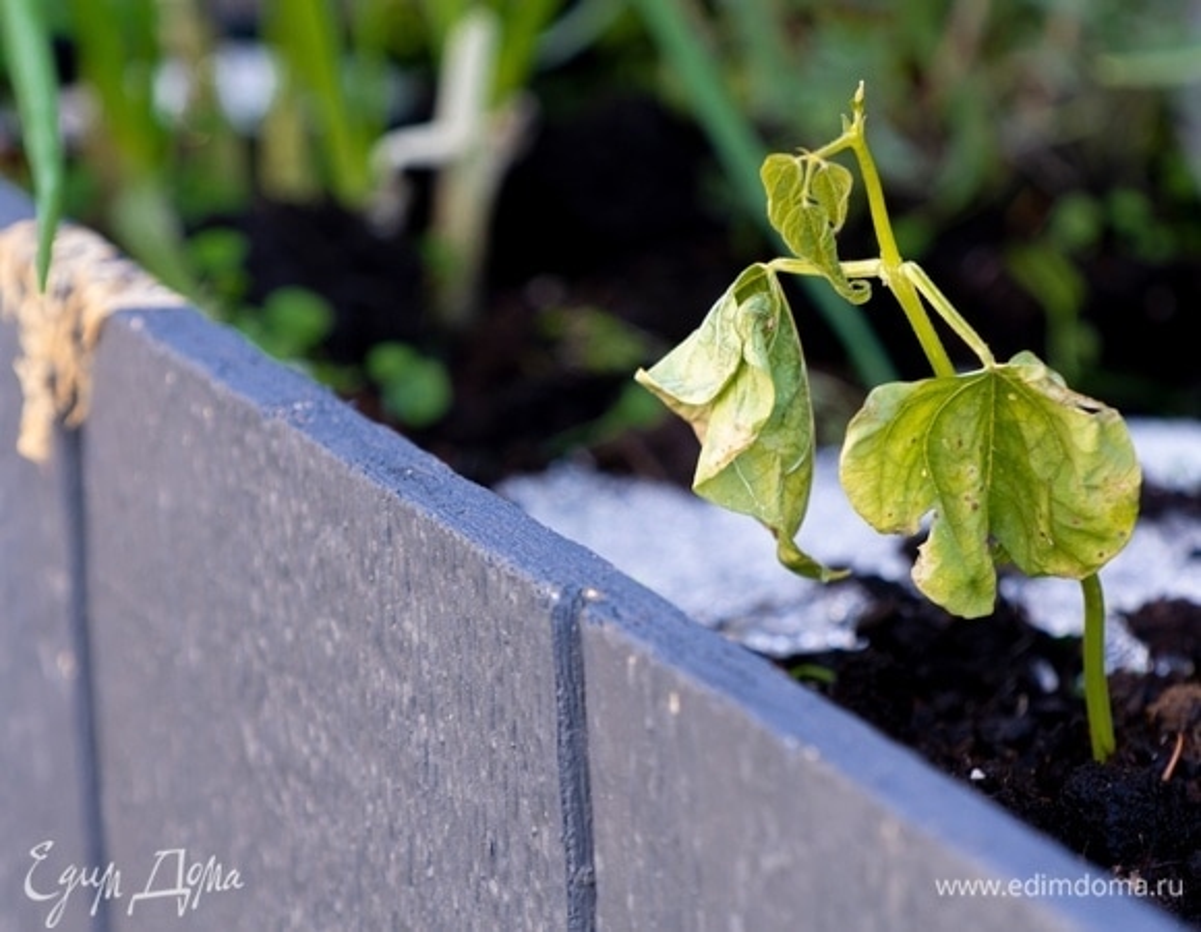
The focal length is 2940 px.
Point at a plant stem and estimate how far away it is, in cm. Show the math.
Location: (891, 247)
Opposite edges: (856, 94), (936, 375)
Apparent span = sqrt((936 - 856)^2 + (375 - 94)^2) = 292 px
True span ≈ 5.8 cm
Distance = focal length * true span / apparent span = 2940 * 5.8 / 292 = 58.4 cm
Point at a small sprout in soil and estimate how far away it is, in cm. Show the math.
Location: (905, 433)
Opposite edges: (738, 278), (1104, 614)
Apparent span = sqrt((1104 - 738)^2 + (614 - 278)^2) = 497 px
True span ≈ 10.1 cm
Distance = focal length * true span / apparent span = 2940 * 10.1 / 497 = 59.7 cm
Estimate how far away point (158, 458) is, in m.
0.770
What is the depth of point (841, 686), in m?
0.709
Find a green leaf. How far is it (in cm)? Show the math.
Location: (748, 411)
Opposite edges: (723, 295), (789, 568)
Apparent span = sqrt((789 - 723)^2 + (568 - 295)^2) = 281 px
True span ≈ 5.7 cm
Distance = focal length * true span / apparent span = 2940 * 5.7 / 281 = 59.6 cm
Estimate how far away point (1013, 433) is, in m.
0.598
